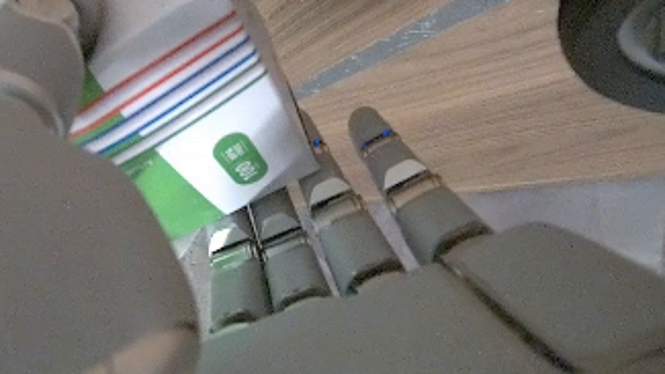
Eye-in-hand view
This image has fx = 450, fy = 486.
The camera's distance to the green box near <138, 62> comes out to 97 millimeters.
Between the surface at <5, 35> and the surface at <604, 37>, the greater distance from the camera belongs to the surface at <604, 37>.
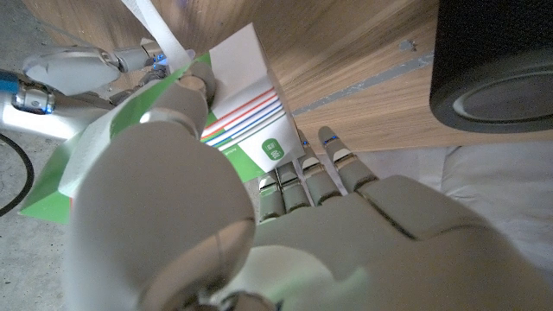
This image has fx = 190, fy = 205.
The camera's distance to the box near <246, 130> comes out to 117 millimeters.
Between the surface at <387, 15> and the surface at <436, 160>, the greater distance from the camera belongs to the surface at <436, 160>.
